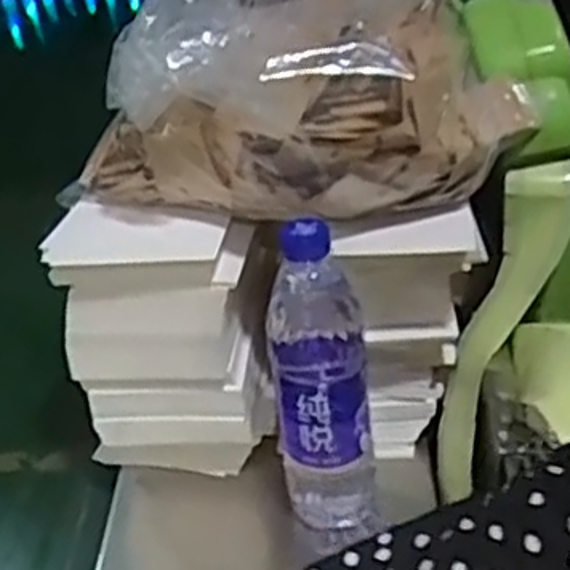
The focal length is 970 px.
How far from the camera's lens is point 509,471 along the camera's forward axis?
2.032 feet

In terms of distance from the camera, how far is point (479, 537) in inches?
13.50

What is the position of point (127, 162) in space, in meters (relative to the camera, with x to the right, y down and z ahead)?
(-0.110, -0.085, 0.670)

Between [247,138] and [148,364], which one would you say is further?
[148,364]

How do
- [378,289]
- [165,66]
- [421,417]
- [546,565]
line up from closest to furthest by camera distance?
[546,565] < [165,66] < [378,289] < [421,417]

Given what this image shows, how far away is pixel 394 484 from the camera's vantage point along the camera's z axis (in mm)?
776

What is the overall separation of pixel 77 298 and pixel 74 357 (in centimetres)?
5.1

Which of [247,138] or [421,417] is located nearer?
[247,138]

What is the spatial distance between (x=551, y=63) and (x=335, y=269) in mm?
225

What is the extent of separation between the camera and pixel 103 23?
88.00 inches

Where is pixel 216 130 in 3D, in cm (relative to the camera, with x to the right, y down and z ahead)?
(-4.3, -9.8, 61.1)

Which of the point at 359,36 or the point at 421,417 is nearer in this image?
the point at 359,36

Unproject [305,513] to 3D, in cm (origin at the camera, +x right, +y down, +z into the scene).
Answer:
(1.4, 16.2, 70.4)

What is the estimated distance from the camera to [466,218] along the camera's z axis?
0.660 m

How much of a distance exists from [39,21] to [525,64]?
1804mm

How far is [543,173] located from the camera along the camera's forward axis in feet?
2.293

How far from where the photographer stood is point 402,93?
2.008ft

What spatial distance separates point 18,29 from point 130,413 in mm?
1738

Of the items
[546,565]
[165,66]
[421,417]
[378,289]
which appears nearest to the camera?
[546,565]

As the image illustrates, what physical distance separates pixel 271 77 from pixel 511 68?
0.198 metres

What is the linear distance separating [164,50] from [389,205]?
0.176 m

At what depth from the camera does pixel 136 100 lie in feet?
1.958

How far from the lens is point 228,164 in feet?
2.018
